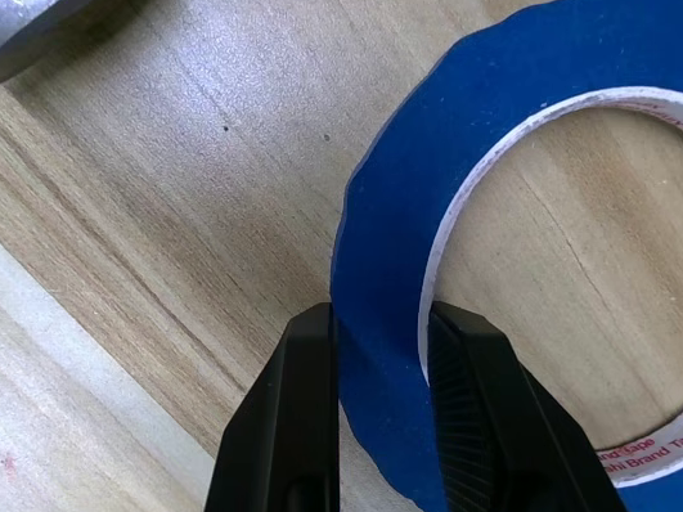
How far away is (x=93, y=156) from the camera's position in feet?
0.323

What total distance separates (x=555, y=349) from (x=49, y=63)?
12.1cm

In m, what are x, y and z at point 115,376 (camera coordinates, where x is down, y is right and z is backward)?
(0.026, -0.049, -0.107)

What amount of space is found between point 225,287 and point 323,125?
3.9 cm

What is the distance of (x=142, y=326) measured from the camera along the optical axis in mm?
104

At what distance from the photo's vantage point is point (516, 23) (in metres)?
0.100

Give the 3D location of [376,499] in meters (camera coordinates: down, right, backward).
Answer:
(0.056, 0.008, -0.115)

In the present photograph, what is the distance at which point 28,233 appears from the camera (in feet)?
0.329

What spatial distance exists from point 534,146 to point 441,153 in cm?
2.2

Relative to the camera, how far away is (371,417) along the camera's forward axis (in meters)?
0.101

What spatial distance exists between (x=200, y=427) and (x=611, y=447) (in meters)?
0.098

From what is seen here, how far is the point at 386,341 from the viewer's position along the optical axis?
10.1 cm

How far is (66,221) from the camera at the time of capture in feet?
0.330

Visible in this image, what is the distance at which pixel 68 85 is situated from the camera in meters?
0.095

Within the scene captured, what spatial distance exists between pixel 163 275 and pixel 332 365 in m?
0.047

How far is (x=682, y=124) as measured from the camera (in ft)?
0.359

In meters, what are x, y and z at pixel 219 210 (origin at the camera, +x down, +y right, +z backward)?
(-0.009, -0.024, -0.101)
